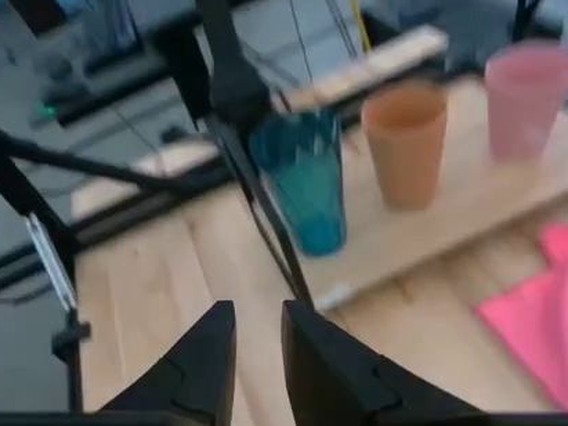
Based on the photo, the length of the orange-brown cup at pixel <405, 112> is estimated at 0.143 meters.
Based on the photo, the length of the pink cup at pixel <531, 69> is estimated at 0.129 meters.
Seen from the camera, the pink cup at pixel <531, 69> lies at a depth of 0.499 meters.
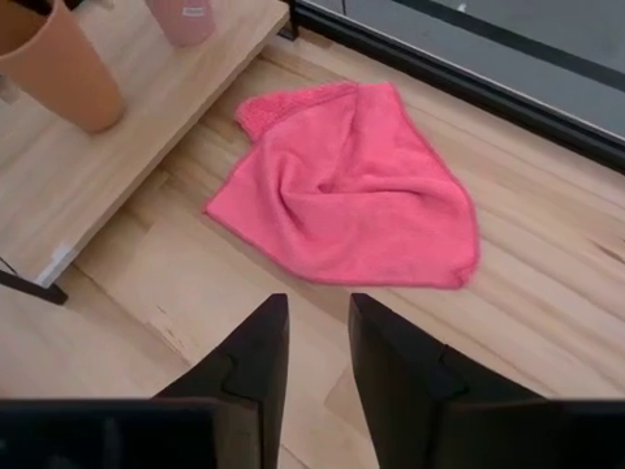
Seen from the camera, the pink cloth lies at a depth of 0.404 meters.
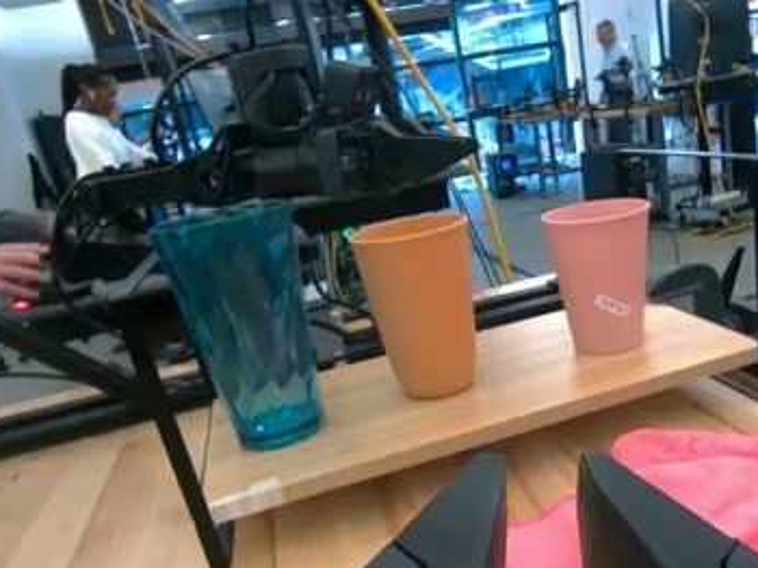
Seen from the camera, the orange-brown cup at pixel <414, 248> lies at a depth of 0.469 meters.
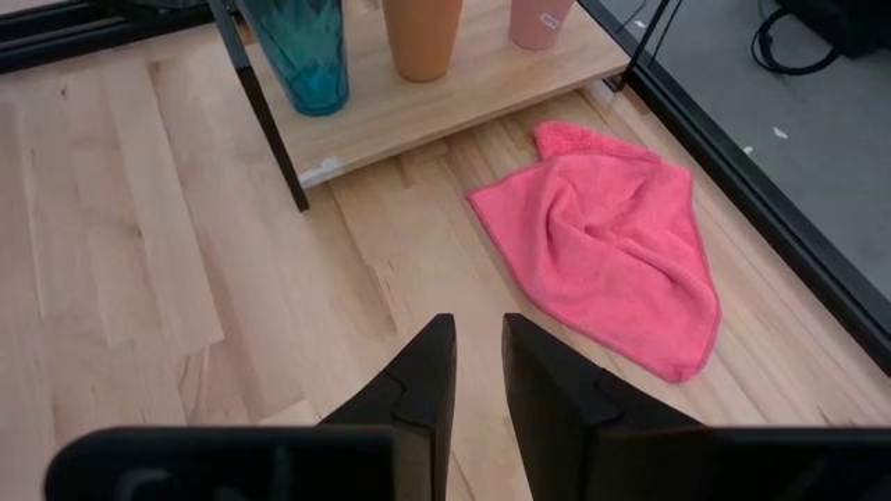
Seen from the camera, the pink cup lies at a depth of 0.483 meters.
